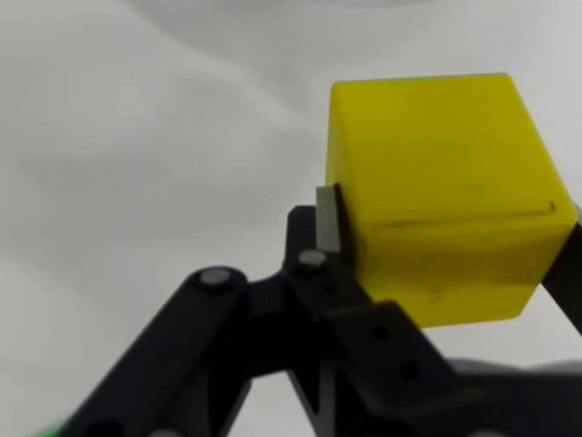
How broad is the yellow block at (440, 166)?
A: 1.0 in
B: 2.0 in
C: 4.2 in
D: 8.8 in
Answer:
B: 2.0 in
Give me the depth of the yellow block at (440, 166).
A: 21.4 in
B: 11.2 in
C: 5.8 in
Answer:
C: 5.8 in
